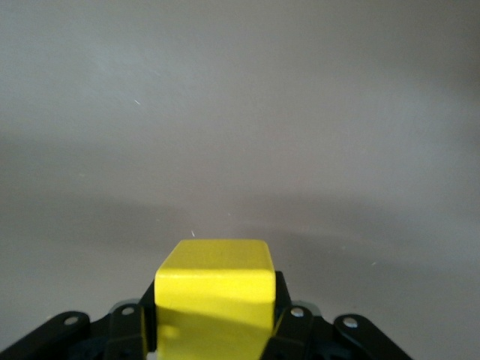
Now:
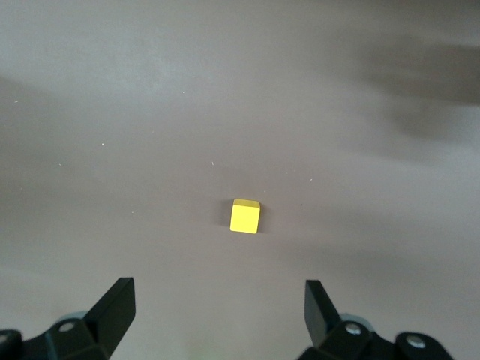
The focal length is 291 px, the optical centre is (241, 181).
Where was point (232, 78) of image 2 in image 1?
[231, 78]
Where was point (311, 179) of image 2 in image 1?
[374, 266]
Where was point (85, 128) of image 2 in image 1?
out of view
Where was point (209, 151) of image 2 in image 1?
[187, 214]
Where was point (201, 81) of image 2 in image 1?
[171, 83]
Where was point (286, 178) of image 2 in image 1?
[329, 263]
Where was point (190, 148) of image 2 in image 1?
[152, 206]
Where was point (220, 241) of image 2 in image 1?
out of view
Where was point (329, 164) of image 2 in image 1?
[409, 240]
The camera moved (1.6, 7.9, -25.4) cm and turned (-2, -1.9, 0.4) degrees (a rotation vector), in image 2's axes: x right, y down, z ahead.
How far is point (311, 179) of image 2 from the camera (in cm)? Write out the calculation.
Match in image 1: (374, 266)
Lens distortion: small
Corrected for the turn = (374, 266) rotated by (2, 1.9, -0.4) degrees = (385, 255)
Disparity in y = 255 - 179 = 76 px
Pixels from centre = 255 - 181 = 74 px
Depth = (focal length * move down - pixels from centre * move ahead) / disparity = (291 * 7.9 - 74 * (-25.4)) / 76 = (2298.9 - (-1879.6)) / 76 = 4178.5 / 76 = 55.0 cm
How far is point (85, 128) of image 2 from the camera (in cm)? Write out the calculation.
Match in image 1: out of view, so can't triangulate
Depth by eye: about 56.0 cm
